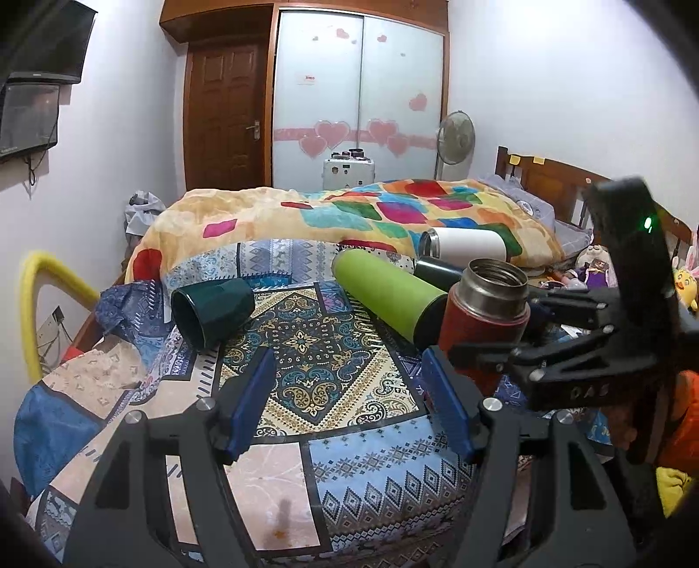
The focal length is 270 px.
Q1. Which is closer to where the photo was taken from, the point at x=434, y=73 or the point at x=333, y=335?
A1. the point at x=333, y=335

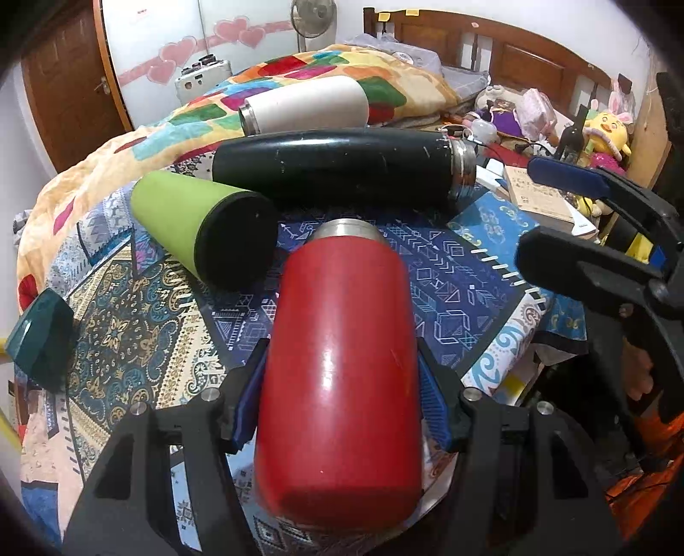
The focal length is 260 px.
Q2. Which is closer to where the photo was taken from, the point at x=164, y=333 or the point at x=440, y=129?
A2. the point at x=164, y=333

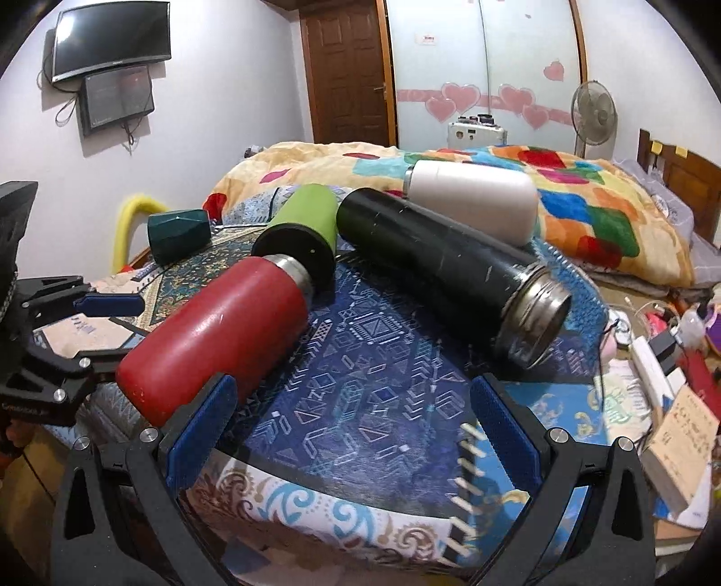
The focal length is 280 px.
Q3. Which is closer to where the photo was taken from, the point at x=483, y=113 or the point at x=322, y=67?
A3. the point at x=483, y=113

